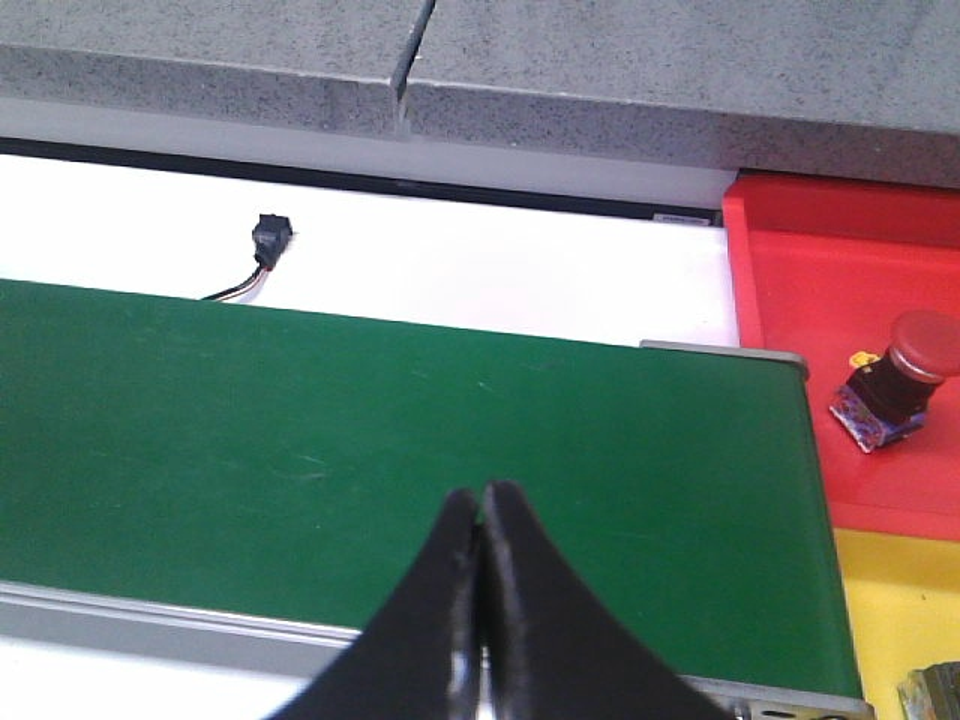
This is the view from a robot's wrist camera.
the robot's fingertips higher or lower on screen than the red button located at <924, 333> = lower
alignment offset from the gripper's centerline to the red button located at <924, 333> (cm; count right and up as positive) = (+20.8, -4.9)
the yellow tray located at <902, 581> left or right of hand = right
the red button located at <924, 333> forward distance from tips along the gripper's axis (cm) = 23.6
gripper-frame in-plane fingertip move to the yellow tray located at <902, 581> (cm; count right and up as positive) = (+19.6, -15.6)
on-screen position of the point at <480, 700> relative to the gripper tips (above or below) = below
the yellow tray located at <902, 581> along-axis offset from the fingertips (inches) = 7.5
